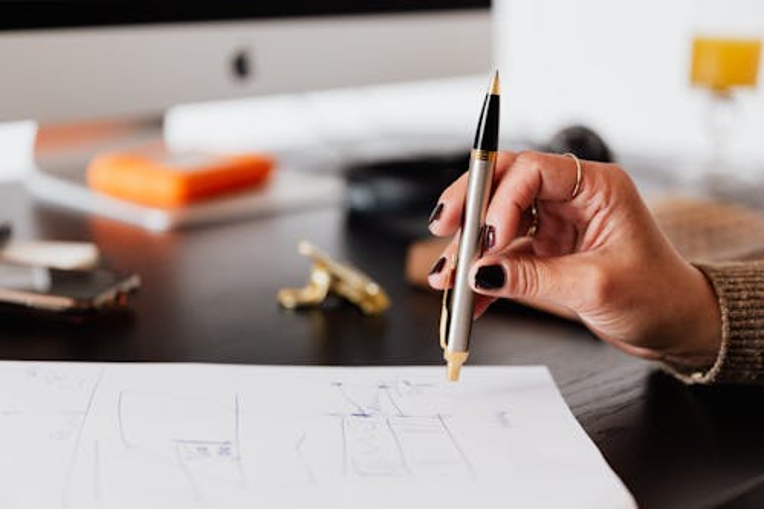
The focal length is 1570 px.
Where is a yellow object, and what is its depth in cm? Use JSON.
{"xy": [333, 285], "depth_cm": 83.9}
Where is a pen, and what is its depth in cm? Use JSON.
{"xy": [471, 239], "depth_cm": 71.1}
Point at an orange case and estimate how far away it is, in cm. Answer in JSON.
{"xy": [174, 176], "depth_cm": 101.1}
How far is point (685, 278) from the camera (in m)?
0.741
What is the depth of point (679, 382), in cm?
75.5
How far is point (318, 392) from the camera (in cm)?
70.8
